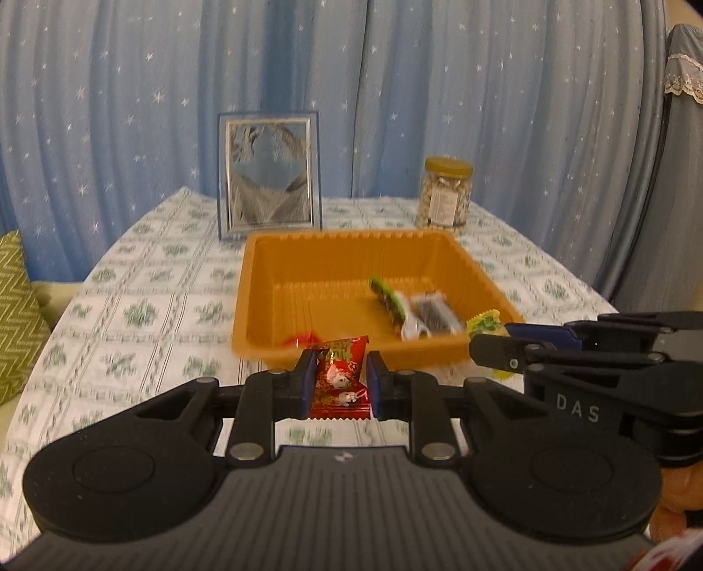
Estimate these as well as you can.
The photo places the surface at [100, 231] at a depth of 73.3 centimetres.
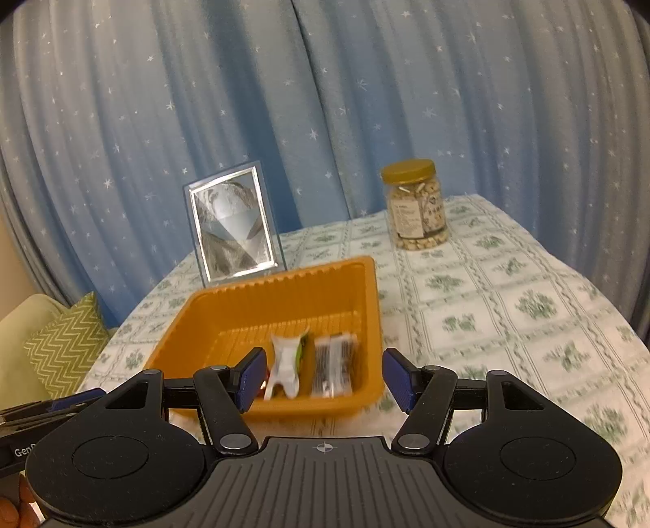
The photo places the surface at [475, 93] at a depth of 60.4 centimetres.
